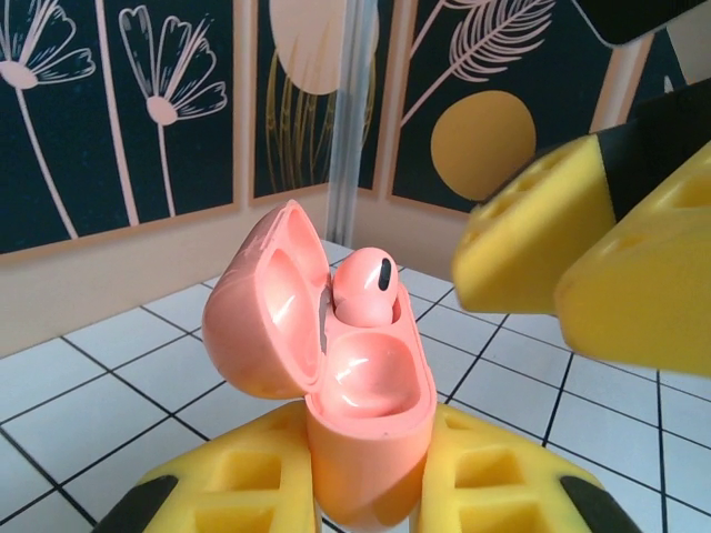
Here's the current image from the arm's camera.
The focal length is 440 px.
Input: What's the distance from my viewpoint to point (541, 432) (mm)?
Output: 440 mm.
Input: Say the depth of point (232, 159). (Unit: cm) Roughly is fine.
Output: 64 cm.
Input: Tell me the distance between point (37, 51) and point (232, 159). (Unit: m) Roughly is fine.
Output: 0.27 m.
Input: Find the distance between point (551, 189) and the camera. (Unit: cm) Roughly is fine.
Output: 12 cm.
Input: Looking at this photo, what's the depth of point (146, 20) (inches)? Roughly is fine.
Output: 19 in.
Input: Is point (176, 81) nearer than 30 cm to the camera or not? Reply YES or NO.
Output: NO.
